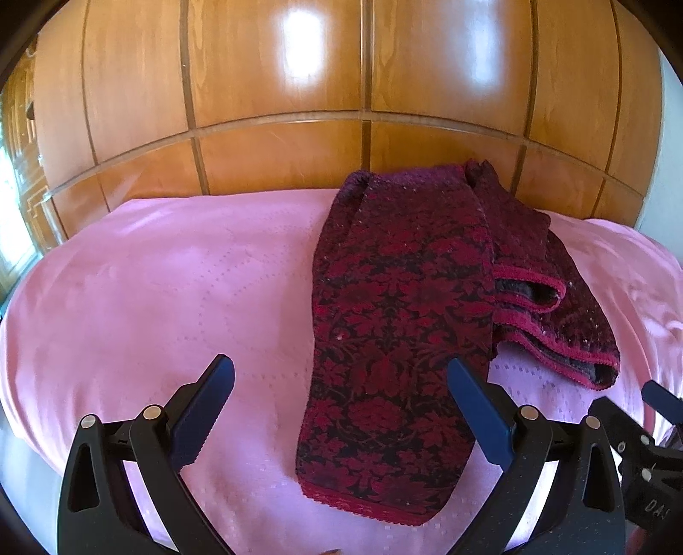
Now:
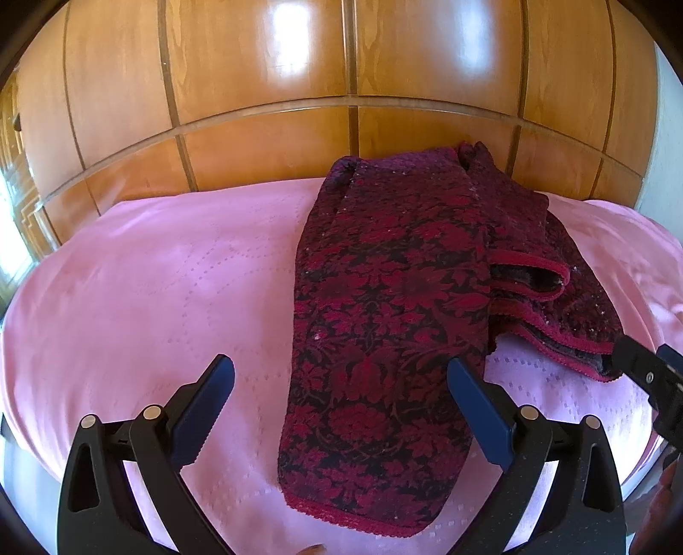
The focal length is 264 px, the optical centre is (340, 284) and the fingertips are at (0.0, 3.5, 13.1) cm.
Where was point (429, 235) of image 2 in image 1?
[441, 250]
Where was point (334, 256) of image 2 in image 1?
[354, 266]
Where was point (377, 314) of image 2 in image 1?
[395, 318]
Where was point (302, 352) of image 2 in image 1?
[325, 351]
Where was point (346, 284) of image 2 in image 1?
[367, 291]
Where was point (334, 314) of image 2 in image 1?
[355, 318]
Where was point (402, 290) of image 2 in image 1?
[417, 298]
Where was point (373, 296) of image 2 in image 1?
[392, 302]
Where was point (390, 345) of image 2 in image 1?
[406, 346]
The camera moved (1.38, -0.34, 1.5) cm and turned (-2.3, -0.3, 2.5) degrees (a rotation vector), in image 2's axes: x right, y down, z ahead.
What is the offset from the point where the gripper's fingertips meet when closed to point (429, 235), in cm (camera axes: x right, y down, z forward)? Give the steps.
In image 1: (441, 250)
Lens distortion: too large to triangulate
Estimated depth ≈ 17.0 cm
Right of the camera ≈ 6.0 cm
Down from the camera ≈ -3.3 cm
Offset = (right, down, depth) − fingertips = (6.0, -3.3, 17.0) − (0.0, 3.5, 13.1) = (6.0, -6.8, 3.9) cm
Is that point where the fingertips would close? no
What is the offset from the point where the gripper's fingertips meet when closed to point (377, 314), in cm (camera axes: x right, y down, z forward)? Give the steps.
In image 1: (395, 318)
Lens distortion: small
With the camera's turn undone = (395, 318) rotated by (2.3, 0.3, -2.5) degrees = (397, 305)
Shift in x = 397 − 377 = 20 px
Pixels from centre = 397 − 340 = 57 px
Depth = (focal length × move right − pixels from centre × move ahead) ÷ shift = (264 × 1.38 − 57 × 1.5) ÷ 20 = (364.32 − 85.5) ÷ 20 = 278.82 ÷ 20 = 13.9 cm
Right of the camera = (x − centre x) × depth ÷ focal length = (377 − 340) × 13.9 ÷ 264 = 1.9 cm
Down from the camera = (y − centre y) × depth ÷ focal length = (314 − 284) × 13.9 ÷ 264 = 1.6 cm
Offset = (right, down, depth) − fingertips = (1.9, 1.6, 13.9) − (0.0, 3.5, 13.1) = (1.9, -1.9, 0.8) cm
Is that point where the fingertips would close? maybe
